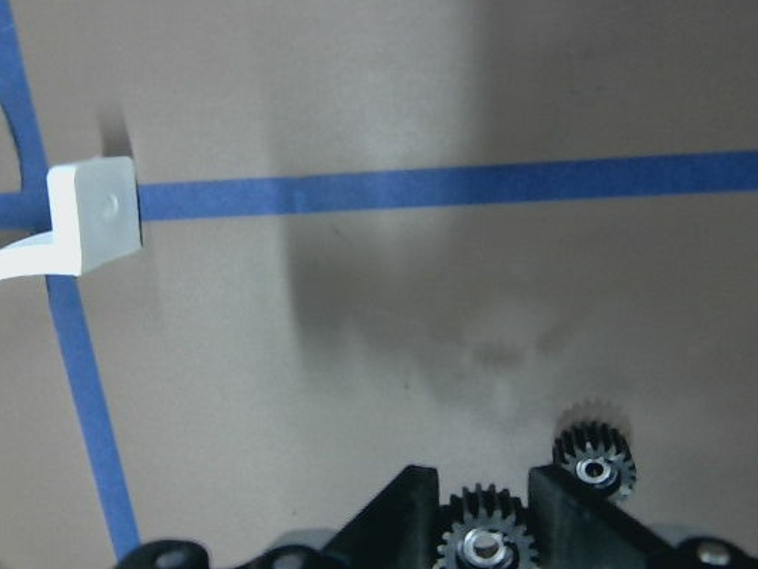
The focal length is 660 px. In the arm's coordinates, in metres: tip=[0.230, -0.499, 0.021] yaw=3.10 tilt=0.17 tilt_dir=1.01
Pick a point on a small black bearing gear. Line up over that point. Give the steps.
Small black bearing gear: pixel (489, 551)
Going straight down, the gripper lands at: (480, 489)
Error right in the image ≈ 0.002 m
Error up in the image ≈ -0.002 m
Image right, in the arm's axes = (cos(yaw), sin(yaw)) = (cos(3.10), sin(3.10)) = (-0.999, 0.042)
Image up, in the arm's axes = (-sin(yaw), cos(yaw)) = (-0.042, -0.999)
Move = error right * image right + error up * image up = 0.002 * (-0.999, 0.042) + (-0.002) * (-0.042, -0.999) = (-0.002, 0.002) m
New position = tip + move = (0.230, -0.499) + (-0.002, 0.002) = (0.228, -0.497) m
Distance to move = sqrt((-0.002)^2 + 0.002^2) = 0.003 m
Lined up already (within 0.02 m)? 0.003 < 0.02, so yes
